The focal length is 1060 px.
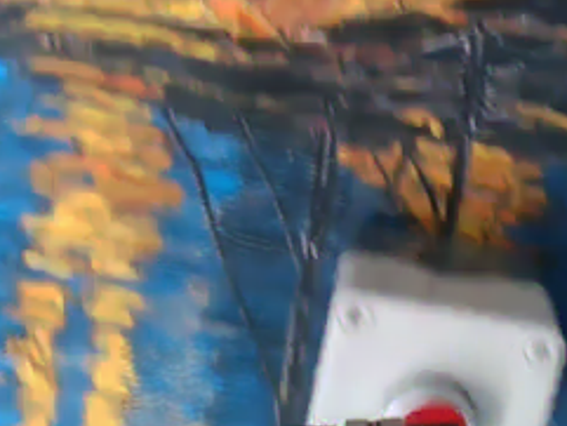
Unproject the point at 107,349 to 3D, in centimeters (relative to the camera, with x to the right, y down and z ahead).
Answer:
(-7.4, 5.7, 46.7)

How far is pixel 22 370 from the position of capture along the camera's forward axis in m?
0.474

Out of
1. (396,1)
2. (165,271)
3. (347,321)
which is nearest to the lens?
(347,321)

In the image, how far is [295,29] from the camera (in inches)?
16.47

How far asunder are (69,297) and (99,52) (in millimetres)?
105

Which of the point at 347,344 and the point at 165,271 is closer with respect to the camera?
the point at 347,344

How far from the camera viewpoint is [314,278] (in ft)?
1.466

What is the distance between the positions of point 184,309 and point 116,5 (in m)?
0.129

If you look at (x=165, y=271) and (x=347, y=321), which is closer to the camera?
(x=347, y=321)

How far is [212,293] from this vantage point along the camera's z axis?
1.490ft

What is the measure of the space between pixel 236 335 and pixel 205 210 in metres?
0.056

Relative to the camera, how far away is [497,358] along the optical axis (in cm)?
34.5

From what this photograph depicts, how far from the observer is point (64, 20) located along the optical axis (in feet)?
1.407

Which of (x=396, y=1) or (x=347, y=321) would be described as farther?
(x=396, y=1)

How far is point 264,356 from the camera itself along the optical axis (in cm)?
45.9

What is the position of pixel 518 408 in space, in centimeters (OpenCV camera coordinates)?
(7.7, 6.4, 34.9)

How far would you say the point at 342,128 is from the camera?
42.7 cm

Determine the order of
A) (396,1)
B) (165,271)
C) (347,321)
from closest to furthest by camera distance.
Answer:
(347,321)
(396,1)
(165,271)

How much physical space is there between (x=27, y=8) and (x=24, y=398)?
0.168 metres

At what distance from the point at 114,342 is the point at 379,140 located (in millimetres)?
143

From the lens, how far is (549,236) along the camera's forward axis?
1.408 ft

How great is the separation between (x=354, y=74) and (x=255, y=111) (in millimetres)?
43

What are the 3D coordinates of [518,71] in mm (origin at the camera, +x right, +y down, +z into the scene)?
(93, -56, 412)
